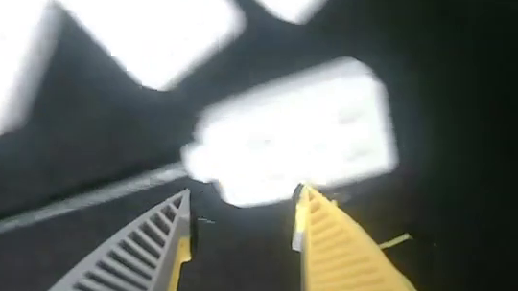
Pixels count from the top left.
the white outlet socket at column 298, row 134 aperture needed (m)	0.035
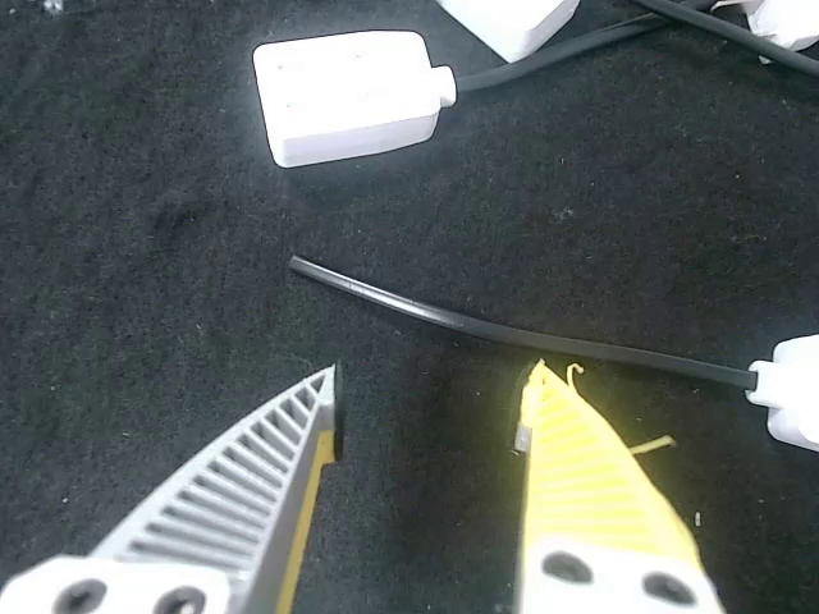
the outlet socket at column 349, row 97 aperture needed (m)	0.032
